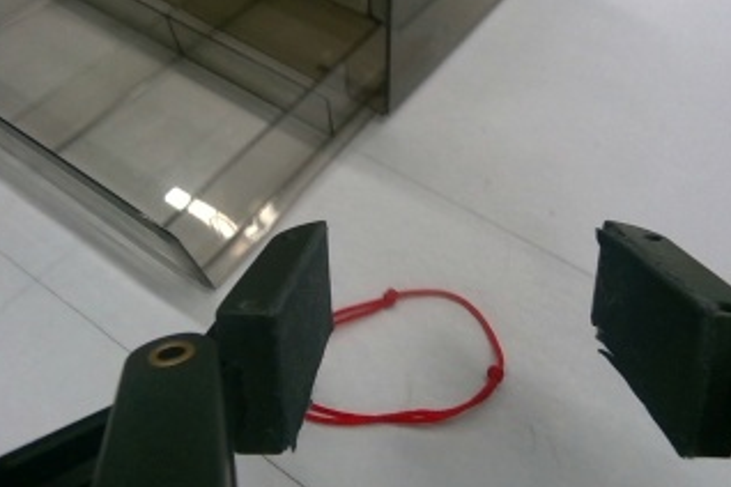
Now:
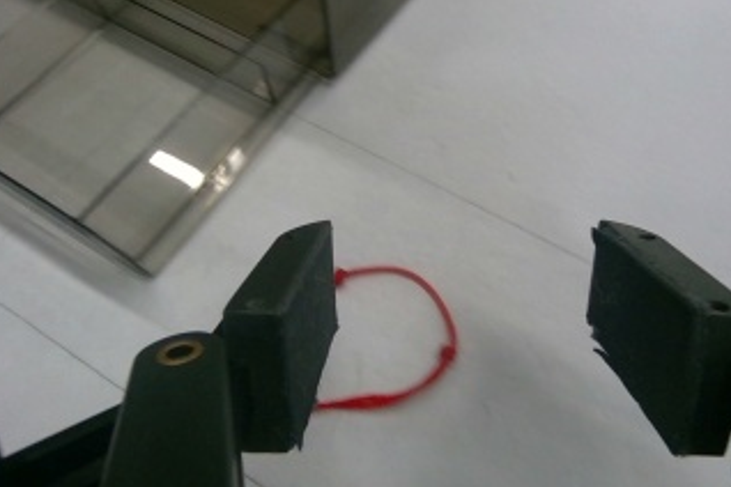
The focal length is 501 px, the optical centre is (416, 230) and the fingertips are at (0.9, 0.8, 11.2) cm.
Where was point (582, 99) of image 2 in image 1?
[618, 145]
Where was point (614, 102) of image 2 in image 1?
[648, 148]
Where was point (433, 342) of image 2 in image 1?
[480, 363]
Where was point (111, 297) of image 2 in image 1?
[173, 305]
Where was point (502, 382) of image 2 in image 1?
[548, 405]
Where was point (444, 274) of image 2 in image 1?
[491, 300]
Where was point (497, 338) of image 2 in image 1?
[542, 362]
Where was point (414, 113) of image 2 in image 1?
[462, 151]
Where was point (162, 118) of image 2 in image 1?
[230, 146]
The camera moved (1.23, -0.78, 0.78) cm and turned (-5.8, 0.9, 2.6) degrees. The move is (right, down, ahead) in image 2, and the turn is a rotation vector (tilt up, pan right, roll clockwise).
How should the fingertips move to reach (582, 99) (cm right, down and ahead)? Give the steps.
Same point in image 1: (618, 145)
Lens distortion: small
Without the rotation = (618, 145) rotated by (5.8, -0.9, -2.6) degrees = (608, 83)
Parallax in x = 608 - 582 = 26 px
Pixels from centre = 608 - 416 = 192 px
Depth = (focal length · move right - pixels from centre · move ahead) / parallax = (501 · 1.23 - 192 · 0.78) / 26 = (616.23 - 149.76) / 26 = 466.47 / 26 = 17.9 cm
Right of the camera = (x - centre x) · depth / focal length = (582 - 416) · 17.9 / 501 = 5.9 cm
Down from the camera = (y - centre y) · depth / focal length = (99 - 230) · 17.9 / 501 = -4.7 cm
From the fingertips = (right, down, depth) - fingertips = (5.9, -4.7, 17.9) - (0.9, 0.8, 11.2) = (5.0, -5.5, 6.7) cm
Is that point where the fingertips would close? no
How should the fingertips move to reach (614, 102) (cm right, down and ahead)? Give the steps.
Same point in image 1: (648, 148)
Lens distortion: small
Without the rotation = (648, 148) rotated by (5.8, -0.9, -2.6) degrees = (639, 85)
Parallax in x = 639 - 614 = 25 px
Pixels from centre = 639 - 416 = 223 px
Depth = (focal length · move right - pixels from centre · move ahead) / parallax = (501 · 1.23 - 223 · 0.78) / 25 = (616.23 - 173.94) / 25 = 442.29 / 25 = 17.7 cm
Right of the camera = (x - centre x) · depth / focal length = (614 - 416) · 17.7 / 501 = 7.0 cm
Down from the camera = (y - centre y) · depth / focal length = (102 - 230) · 17.7 / 501 = -4.5 cm
From the fingertips = (right, down, depth) - fingertips = (7.0, -4.5, 17.7) - (0.9, 0.8, 11.2) = (6.1, -5.3, 6.5) cm
Is that point where the fingertips would close? no
